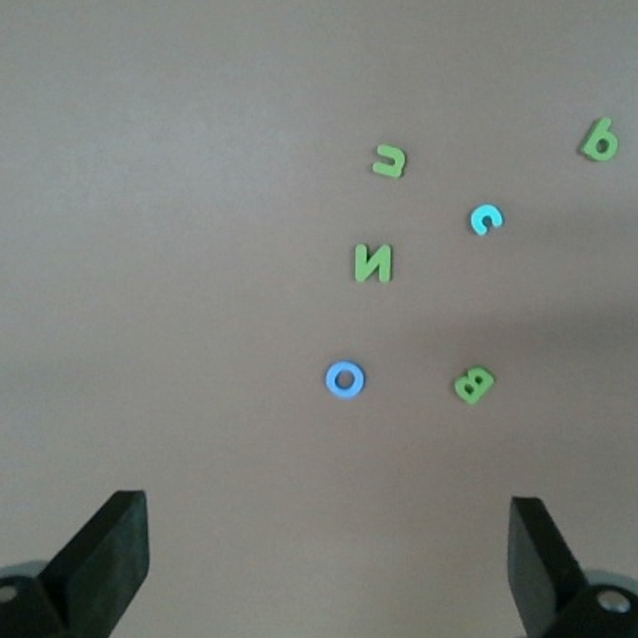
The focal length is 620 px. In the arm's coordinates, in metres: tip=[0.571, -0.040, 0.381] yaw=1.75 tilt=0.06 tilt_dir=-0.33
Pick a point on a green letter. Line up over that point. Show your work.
Green letter: pixel (380, 262)
Going straight down, the gripper lands at: (370, 303)
Gap right in the image: about 0.009 m
Gap up in the image: about 0.036 m
Image right, in the arm's axes = (cos(yaw), sin(yaw)) = (cos(1.75), sin(1.75)) = (-0.178, 0.984)
Image up, in the arm's axes = (-sin(yaw), cos(yaw)) = (-0.984, -0.178)
Move = gap right * image right + gap up * image up = 0.009 * (-0.178, 0.984) + 0.036 * (-0.984, -0.178) = (-0.037, 0.002) m
Goal = tip + move = (0.571, -0.040) + (-0.037, 0.002) = (0.534, -0.038) m
Distance to move = sqrt((-0.037)^2 + 0.002^2) = 0.037 m
Lined up to begin with (within 0.02 m)? 0.037 >= 0.02, so no
